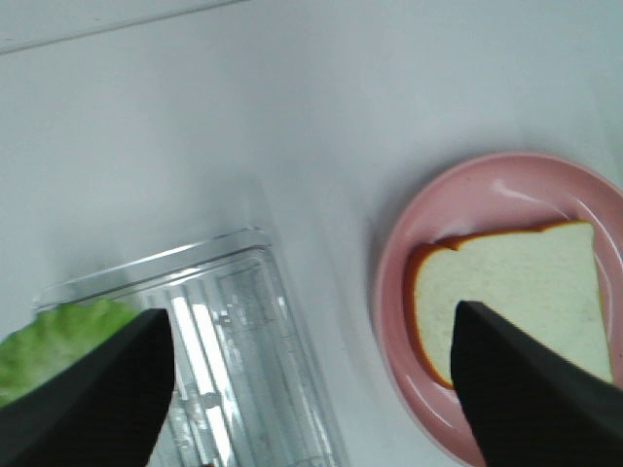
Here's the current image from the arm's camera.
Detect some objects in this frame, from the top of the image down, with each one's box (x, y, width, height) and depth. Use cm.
- pink plate: [375, 153, 248, 314], 33.8 cm
- white bread slice: [405, 221, 207, 166], 31.8 cm
- clear plastic container: [35, 229, 310, 238], 31.6 cm
- green lettuce: [0, 300, 137, 107], 25.4 cm

